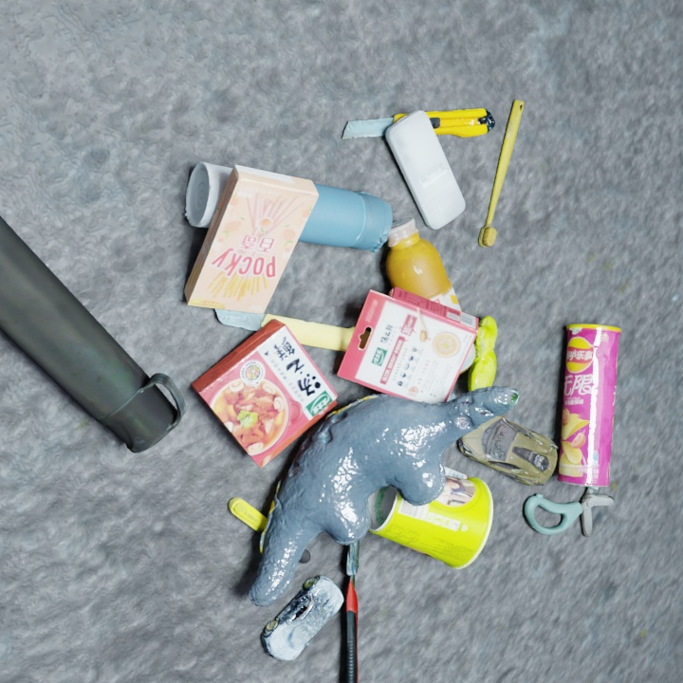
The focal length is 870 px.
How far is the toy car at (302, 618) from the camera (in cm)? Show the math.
Edge pixels: (334, 582), (269, 654)
Actual span across the view ~ 11.0 cm
Span in the image = sqrt((334 - 269)**2 + (654 - 582)**2) = 97 px
Depth = focal length * actual span / span in the image = 870 * 11.0 / 97 = 98.7 cm
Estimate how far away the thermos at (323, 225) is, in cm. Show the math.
Edge pixels: (186, 192), (390, 230)
Actual span across the view ~ 21.6 cm
Span in the image = sqrt((390 - 186)**2 + (230 - 192)**2) = 208 px
Depth = focal length * actual span / span in the image = 870 * 21.6 / 208 = 90.3 cm
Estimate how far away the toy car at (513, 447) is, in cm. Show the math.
Edge pixels: (468, 433), (553, 474)
Actual span across the view ~ 12.2 cm
Span in the image = sqrt((553 - 468)**2 + (474 - 433)**2) = 94 px
Depth = focal length * actual span / span in the image = 870 * 12.2 / 94 = 112.9 cm
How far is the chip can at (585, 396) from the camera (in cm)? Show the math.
Edge pixels: (593, 324), (582, 485)
Actual span across the view ~ 21.5 cm
Span in the image = sqrt((593 - 582)**2 + (485 - 324)**2) = 161 px
Depth = focal length * actual span / span in the image = 870 * 21.5 / 161 = 116.2 cm
